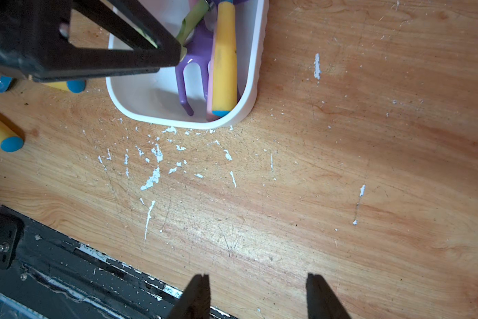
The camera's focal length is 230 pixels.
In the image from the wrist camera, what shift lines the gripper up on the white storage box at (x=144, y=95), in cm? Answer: 15.1 cm left, 2.5 cm up
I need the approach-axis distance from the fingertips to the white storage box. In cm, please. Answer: 22.7 cm
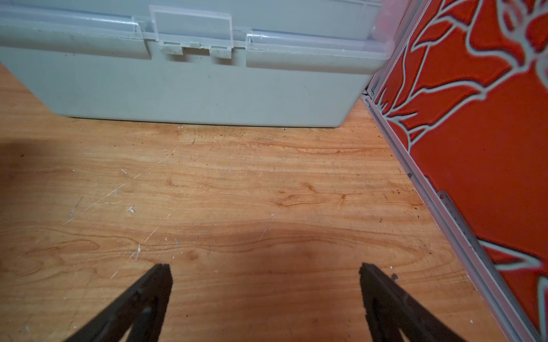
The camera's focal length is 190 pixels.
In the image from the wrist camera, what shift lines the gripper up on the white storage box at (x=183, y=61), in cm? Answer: 9.1 cm left, 9.2 cm up
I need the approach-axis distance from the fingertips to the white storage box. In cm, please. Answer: 16.1 cm
